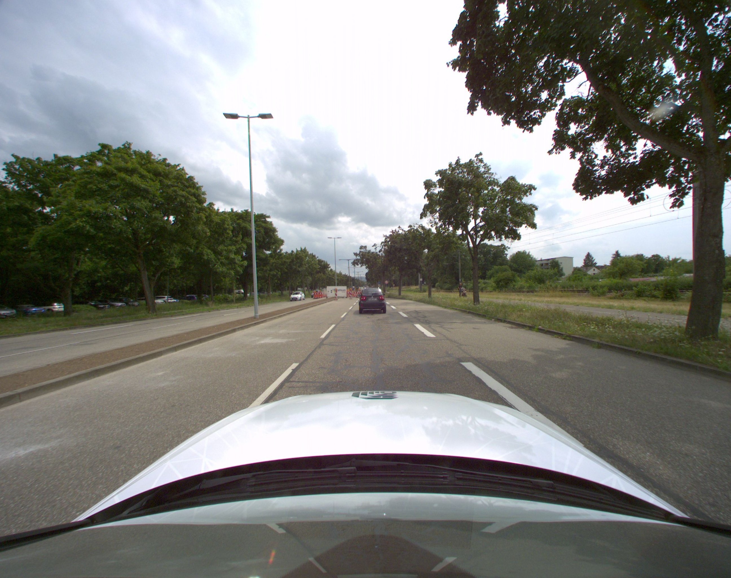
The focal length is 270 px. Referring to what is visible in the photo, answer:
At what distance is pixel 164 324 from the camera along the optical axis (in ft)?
48.3

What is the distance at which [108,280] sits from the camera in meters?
46.1

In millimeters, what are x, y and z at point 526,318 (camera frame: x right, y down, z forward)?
(6089, 1212, 10689)

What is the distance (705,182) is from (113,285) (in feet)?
199

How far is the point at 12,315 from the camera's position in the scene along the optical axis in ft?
93.3

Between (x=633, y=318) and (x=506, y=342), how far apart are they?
5.29 metres

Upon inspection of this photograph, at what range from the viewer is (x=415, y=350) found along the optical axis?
668 centimetres

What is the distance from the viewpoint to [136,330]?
12347mm

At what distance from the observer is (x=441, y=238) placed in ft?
87.6

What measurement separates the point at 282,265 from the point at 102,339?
32.0 meters

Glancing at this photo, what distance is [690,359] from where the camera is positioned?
4977mm

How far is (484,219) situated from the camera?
46.4ft

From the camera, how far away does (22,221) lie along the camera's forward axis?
69.3ft

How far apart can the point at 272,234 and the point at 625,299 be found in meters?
42.1

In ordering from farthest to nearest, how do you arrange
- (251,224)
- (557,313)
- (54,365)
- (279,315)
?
1. (279,315)
2. (251,224)
3. (557,313)
4. (54,365)

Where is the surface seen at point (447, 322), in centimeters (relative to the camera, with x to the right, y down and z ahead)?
(337, 151, 1203)

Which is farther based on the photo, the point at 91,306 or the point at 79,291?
the point at 79,291

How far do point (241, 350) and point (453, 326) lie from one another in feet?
24.7

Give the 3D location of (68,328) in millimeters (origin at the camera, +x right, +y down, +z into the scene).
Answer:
(-16515, 2214, 14959)

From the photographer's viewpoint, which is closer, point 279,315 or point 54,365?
point 54,365

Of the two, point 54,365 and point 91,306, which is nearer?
point 54,365

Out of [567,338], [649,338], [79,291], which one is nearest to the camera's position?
[649,338]

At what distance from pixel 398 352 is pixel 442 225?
11587 millimetres
